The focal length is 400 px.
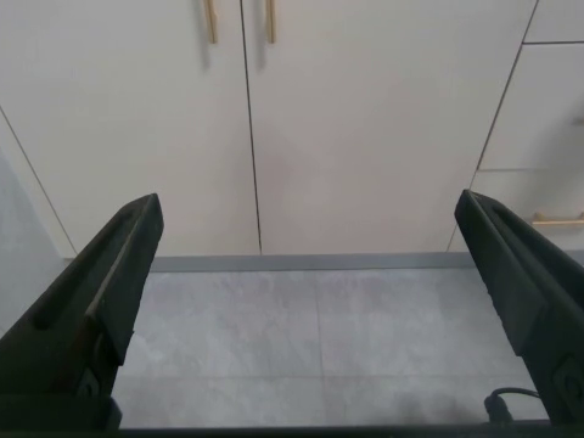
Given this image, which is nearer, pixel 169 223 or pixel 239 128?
pixel 239 128

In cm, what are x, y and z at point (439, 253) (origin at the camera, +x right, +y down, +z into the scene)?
(36.2, 8.4, 97.9)

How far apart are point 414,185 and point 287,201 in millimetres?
243

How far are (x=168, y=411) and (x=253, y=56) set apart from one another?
66.3cm

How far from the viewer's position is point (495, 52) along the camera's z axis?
0.589 m

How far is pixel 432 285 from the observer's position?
97.1 cm

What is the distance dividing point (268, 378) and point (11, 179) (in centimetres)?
61.6

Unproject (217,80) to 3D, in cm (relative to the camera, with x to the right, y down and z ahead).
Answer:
(-11.5, -21.1, 60.4)

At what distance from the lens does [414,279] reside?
988mm

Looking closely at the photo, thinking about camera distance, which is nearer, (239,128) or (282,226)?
(239,128)

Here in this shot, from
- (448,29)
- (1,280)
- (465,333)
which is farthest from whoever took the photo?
(465,333)

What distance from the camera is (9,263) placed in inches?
27.22

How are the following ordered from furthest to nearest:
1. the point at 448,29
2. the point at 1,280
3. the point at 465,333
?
the point at 465,333 → the point at 1,280 → the point at 448,29

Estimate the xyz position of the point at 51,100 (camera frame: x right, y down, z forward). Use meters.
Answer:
(-0.380, -0.188, 0.614)

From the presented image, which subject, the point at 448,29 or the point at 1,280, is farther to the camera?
the point at 1,280

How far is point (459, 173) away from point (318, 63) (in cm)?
34.5

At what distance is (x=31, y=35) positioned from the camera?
54.8 centimetres

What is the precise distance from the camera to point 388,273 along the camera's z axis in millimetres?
1003

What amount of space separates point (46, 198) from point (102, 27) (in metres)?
0.377

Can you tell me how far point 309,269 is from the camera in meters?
1.014

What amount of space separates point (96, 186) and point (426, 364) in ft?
2.453

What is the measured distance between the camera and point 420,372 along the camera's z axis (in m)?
0.811

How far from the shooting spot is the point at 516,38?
1.889ft
